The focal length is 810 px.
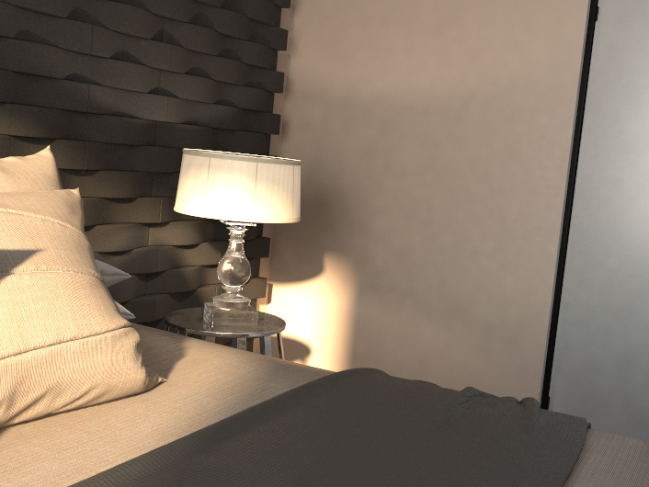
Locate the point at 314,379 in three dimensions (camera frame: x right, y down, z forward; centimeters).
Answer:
(-2, 33, 197)

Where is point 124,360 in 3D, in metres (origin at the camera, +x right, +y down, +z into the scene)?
(-0.39, 0.23, 1.64)

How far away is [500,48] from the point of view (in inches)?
139

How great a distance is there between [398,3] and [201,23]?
3.09 feet

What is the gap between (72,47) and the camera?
9.31 feet

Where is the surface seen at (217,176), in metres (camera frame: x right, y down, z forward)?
(-0.37, -0.23, 2.89)

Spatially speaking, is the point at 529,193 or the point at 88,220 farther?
the point at 529,193

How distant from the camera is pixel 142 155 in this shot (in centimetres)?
321

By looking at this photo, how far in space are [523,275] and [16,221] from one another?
242cm

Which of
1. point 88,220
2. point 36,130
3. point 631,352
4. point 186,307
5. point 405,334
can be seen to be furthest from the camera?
point 405,334

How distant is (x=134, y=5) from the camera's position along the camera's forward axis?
10.1 ft

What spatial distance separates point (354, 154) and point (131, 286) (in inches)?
49.9

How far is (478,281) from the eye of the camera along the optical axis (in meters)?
3.65

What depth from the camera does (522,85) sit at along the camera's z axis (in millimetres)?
3490

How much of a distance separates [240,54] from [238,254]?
1.04m

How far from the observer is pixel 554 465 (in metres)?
1.50

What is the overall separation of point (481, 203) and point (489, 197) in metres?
0.05

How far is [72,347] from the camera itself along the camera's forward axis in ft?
5.07

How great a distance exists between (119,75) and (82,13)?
0.24 metres

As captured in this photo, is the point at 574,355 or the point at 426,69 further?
the point at 426,69

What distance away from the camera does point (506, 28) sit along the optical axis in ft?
11.5

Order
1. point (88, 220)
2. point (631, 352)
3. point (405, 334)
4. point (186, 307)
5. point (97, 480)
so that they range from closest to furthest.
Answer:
point (97, 480), point (88, 220), point (631, 352), point (186, 307), point (405, 334)
